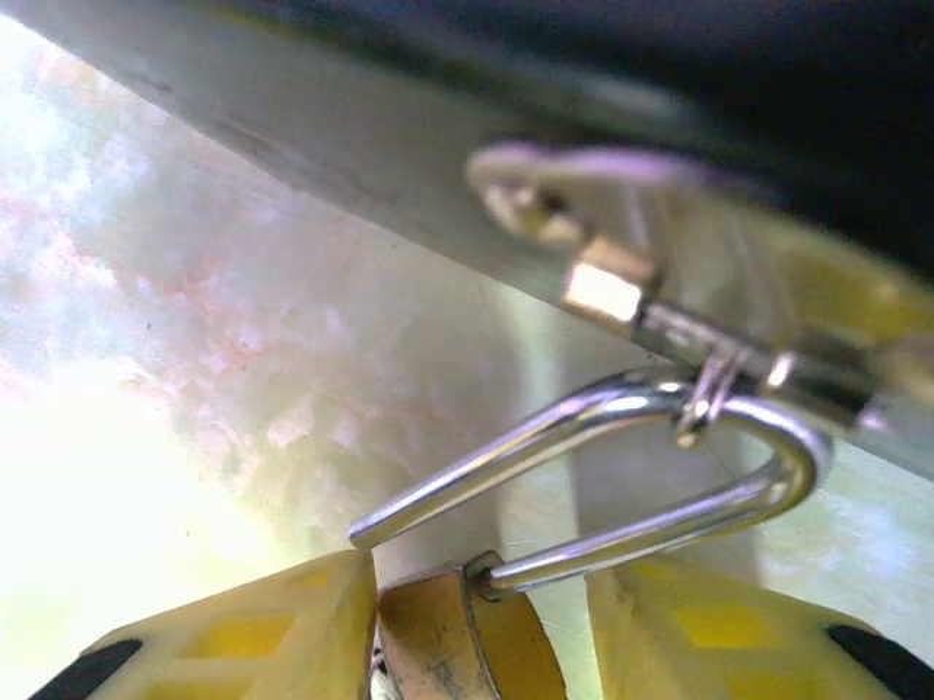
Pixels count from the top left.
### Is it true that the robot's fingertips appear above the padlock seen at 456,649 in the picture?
Yes.

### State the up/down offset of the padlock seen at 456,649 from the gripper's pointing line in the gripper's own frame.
Target offset 0.3 centimetres down.

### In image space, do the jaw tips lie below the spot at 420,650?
No.

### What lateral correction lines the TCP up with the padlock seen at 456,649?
Around 0.4 centimetres to the left.

